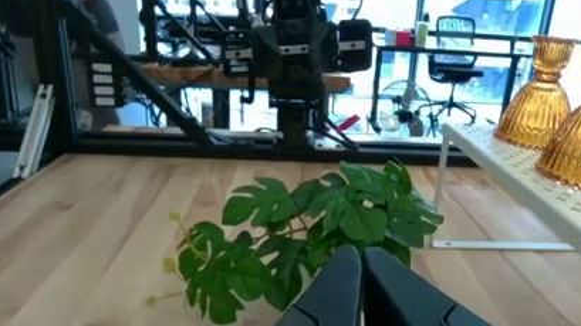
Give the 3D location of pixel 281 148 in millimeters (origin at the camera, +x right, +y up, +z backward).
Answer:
(-12, 23, -760)

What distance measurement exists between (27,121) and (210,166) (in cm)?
30.8

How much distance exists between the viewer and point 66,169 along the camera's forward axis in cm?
69.3

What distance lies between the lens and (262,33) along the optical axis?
1.818 ft

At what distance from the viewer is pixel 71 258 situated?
0.45m

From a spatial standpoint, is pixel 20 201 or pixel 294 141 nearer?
pixel 20 201

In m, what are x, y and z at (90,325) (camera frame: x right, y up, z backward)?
(-0.153, -0.125, -0.357)

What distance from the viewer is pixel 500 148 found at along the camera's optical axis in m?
0.38

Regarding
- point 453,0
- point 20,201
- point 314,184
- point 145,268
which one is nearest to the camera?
point 314,184

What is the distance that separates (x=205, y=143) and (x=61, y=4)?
0.28 metres

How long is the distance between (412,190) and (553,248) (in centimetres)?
27.0

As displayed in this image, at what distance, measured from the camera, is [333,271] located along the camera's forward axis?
0.09 meters

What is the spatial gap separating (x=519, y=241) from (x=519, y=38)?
3.40 metres

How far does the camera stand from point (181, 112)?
75.4cm

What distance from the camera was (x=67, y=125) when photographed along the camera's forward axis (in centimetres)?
74.5

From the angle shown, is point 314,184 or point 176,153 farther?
point 176,153

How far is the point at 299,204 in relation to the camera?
0.34 metres

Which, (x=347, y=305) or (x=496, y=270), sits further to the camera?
(x=496, y=270)

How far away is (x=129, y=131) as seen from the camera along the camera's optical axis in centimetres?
80.4

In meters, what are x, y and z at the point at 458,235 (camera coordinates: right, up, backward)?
(0.194, -0.084, -0.518)

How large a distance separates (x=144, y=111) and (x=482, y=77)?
302.4cm

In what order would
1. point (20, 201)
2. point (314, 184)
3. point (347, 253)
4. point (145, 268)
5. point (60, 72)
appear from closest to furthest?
point (347, 253)
point (314, 184)
point (145, 268)
point (20, 201)
point (60, 72)

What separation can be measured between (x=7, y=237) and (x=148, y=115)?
35.9 centimetres
